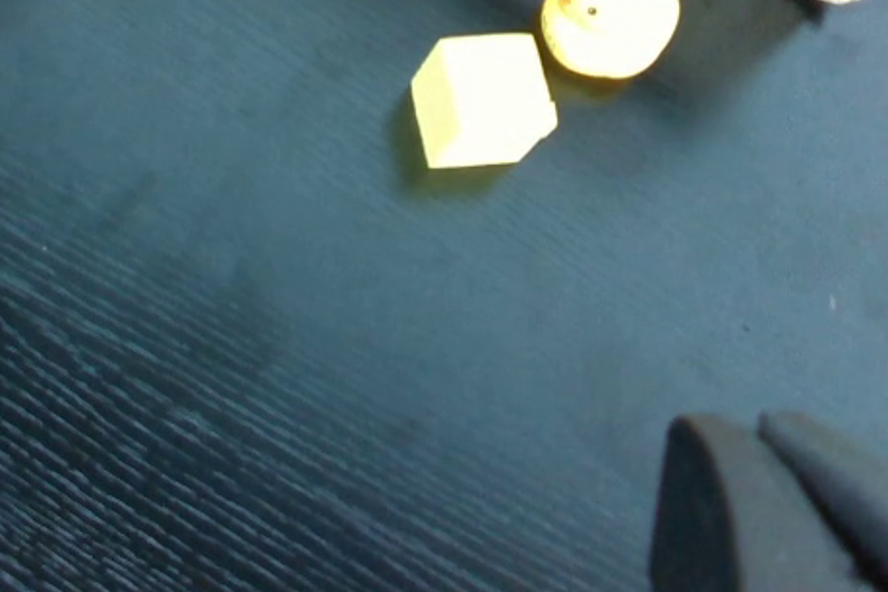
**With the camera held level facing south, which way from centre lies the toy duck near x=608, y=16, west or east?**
west

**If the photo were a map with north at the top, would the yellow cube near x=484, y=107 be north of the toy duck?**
no

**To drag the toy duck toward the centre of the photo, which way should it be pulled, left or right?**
left

